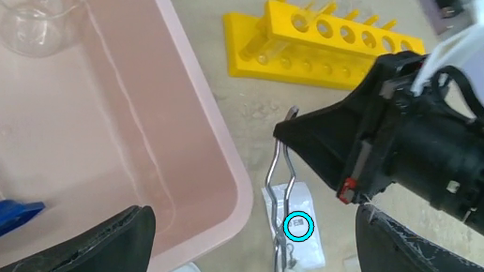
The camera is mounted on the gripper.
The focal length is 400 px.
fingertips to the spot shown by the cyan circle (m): 0.299
